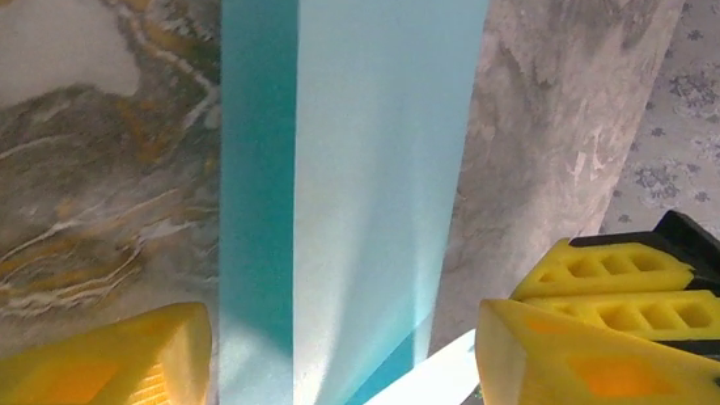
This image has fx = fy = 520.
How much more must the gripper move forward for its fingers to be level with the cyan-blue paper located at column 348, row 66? About 17mm.
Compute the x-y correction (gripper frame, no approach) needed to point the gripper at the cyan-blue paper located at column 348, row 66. Right 1mm, up 44mm.
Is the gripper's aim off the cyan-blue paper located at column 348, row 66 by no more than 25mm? No
